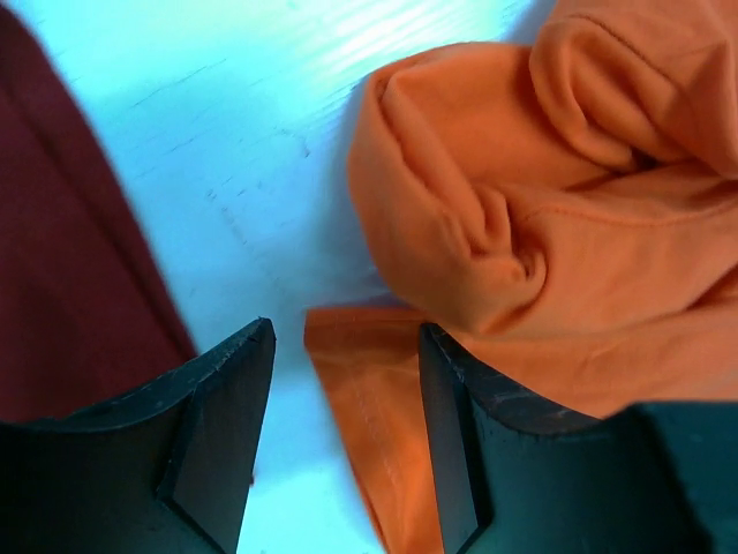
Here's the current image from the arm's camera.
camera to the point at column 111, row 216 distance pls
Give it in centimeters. Approximately 13.6 cm
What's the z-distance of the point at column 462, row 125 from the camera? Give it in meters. Approximately 0.141 m
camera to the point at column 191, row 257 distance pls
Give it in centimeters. Approximately 14.8 cm
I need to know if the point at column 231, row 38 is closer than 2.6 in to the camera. Nope
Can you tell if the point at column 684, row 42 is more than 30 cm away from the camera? Nope
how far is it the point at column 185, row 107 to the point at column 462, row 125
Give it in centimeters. Approximately 8.4 cm
